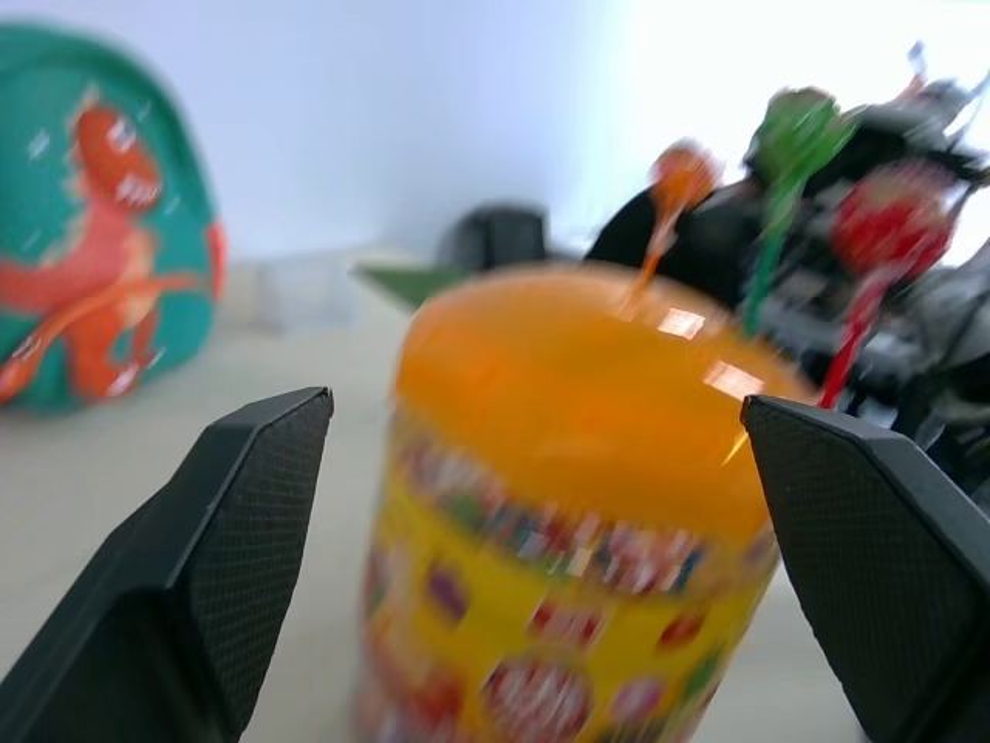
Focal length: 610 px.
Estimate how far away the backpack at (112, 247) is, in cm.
36.3
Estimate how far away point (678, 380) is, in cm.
14.2
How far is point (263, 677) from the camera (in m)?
0.07
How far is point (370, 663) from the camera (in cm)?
19.0
